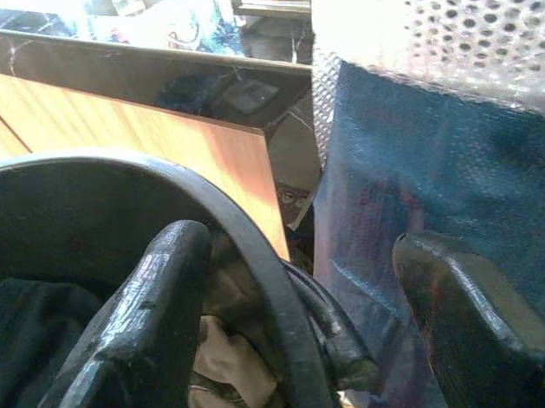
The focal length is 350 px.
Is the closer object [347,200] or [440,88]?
[440,88]

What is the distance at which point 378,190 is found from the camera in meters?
0.257

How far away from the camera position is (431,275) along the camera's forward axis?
8.0 cm

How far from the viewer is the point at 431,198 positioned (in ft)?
0.736

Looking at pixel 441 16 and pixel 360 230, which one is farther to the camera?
pixel 360 230

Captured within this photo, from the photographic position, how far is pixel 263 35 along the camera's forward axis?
388 mm

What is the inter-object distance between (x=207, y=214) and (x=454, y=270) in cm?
9.8

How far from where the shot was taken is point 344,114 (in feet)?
0.816

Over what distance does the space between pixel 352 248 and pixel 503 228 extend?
0.136m

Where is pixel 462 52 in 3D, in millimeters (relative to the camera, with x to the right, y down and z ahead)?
(84, -68, 155)

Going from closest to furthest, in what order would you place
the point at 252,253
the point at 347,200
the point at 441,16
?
the point at 252,253 < the point at 441,16 < the point at 347,200

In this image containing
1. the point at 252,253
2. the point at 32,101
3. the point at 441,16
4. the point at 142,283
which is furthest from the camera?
the point at 32,101

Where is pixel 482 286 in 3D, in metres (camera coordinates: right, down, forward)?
(0.040, 0.016, 0.066)

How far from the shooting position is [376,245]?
292 millimetres

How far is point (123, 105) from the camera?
1.947 feet

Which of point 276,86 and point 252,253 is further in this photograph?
point 276,86

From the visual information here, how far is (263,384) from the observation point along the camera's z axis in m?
0.189

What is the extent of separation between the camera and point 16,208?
207 millimetres

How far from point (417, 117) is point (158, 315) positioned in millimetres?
184

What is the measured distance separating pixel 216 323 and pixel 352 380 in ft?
0.439

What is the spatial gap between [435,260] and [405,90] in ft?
0.456

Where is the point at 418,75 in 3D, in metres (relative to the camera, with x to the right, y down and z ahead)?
(0.074, -0.065, 0.177)

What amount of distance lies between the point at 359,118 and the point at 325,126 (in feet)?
0.347
